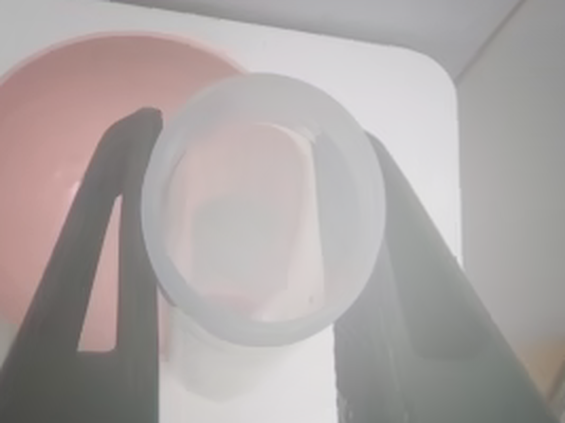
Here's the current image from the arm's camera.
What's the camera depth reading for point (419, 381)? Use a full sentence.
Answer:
Point (419, 381) lies at roughly 7.8 cm from the camera.
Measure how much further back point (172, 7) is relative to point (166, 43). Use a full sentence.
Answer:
The distance from the camera to point (172, 7) exceeds that to point (166, 43) by 9.2 cm.
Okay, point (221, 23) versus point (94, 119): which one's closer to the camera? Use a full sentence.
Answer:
Looking at point (221, 23) and point (94, 119), what sits nearer the lens is point (94, 119).
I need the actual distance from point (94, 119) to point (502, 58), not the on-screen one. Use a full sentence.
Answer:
The actual distance between point (94, 119) and point (502, 58) is close to 25.3 cm.
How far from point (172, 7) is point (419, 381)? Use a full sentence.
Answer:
A string stretched from point (419, 381) to point (172, 7) would measure 35.3 cm.
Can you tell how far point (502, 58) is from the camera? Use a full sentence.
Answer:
In camera coordinates, point (502, 58) has a depth of 43.4 cm.
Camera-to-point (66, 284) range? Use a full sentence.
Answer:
Point (66, 284) is at a depth of 8.3 cm.
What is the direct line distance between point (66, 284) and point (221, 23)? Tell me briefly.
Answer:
Straight-line distance, point (66, 284) to point (221, 23): 33.6 cm.
